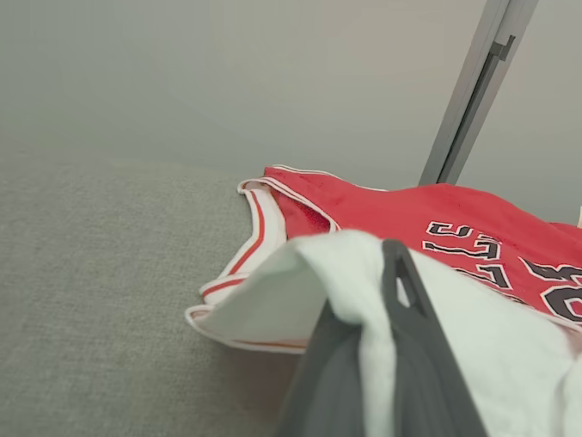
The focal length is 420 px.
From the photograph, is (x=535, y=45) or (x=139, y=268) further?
(x=535, y=45)

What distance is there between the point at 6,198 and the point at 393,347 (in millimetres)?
298

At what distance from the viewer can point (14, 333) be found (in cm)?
20.8

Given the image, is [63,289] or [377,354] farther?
[63,289]

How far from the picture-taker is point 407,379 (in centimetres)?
6.6

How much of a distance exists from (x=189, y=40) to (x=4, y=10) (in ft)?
0.724

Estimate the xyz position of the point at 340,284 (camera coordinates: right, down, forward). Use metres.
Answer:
(0.009, 0.013, 0.081)

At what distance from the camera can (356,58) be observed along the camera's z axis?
0.576m

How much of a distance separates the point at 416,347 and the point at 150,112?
25.10 inches

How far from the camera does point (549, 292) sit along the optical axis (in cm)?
26.5

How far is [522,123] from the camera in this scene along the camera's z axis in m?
0.600

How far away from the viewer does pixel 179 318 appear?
0.224 metres

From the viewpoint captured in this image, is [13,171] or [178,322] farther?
[13,171]

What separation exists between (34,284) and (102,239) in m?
0.045

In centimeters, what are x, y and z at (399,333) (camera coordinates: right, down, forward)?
(1.9, 2.1, 7.3)

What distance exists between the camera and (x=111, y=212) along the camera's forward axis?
297mm

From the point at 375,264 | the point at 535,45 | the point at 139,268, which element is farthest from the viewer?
the point at 535,45

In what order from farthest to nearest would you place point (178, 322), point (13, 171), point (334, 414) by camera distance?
point (13, 171) → point (178, 322) → point (334, 414)

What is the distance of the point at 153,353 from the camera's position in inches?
8.09

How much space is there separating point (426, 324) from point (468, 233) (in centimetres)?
27.9

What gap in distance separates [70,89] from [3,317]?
507 mm

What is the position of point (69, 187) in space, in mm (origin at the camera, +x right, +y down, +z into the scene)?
(-146, -21, 320)

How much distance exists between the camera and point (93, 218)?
0.288m
